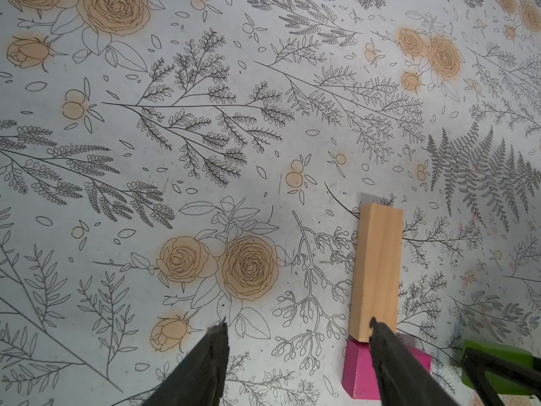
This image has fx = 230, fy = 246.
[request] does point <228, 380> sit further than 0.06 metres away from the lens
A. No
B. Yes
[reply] B. Yes
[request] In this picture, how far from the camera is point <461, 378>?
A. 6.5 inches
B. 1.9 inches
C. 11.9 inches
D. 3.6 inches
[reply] A. 6.5 inches
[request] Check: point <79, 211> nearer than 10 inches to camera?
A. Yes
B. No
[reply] A. Yes
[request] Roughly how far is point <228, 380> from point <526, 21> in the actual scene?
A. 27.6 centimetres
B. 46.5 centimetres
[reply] B. 46.5 centimetres
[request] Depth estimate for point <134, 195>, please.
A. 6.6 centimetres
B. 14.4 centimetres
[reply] B. 14.4 centimetres
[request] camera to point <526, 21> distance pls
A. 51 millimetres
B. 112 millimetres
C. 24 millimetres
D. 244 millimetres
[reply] D. 244 millimetres
